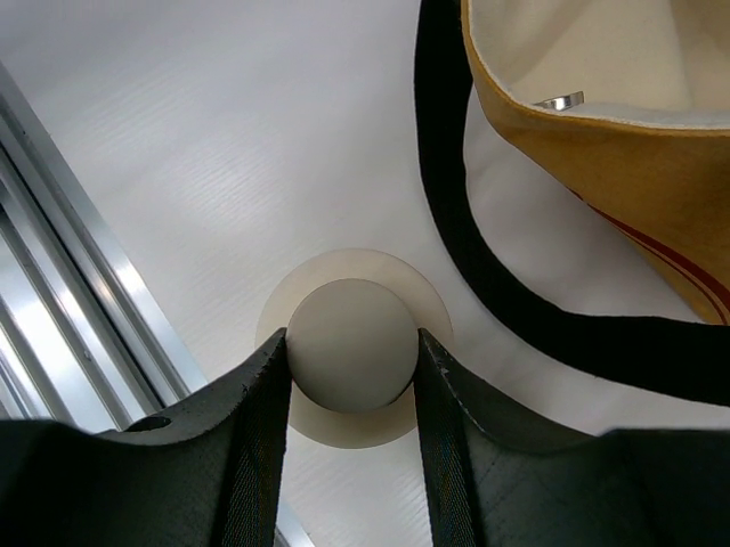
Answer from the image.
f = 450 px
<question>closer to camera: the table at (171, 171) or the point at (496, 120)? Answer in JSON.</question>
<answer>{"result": "point at (496, 120)"}</answer>
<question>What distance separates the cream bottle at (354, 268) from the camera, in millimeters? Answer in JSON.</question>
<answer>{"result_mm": 153}</answer>
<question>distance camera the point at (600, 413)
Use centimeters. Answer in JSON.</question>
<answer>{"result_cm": 27}</answer>
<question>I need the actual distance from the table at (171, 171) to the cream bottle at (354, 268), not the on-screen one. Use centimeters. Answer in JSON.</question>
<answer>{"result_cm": 21}</answer>
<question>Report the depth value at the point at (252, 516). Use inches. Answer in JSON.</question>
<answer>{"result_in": 4}</answer>
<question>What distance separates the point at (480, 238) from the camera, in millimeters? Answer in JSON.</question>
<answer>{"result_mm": 282}</answer>
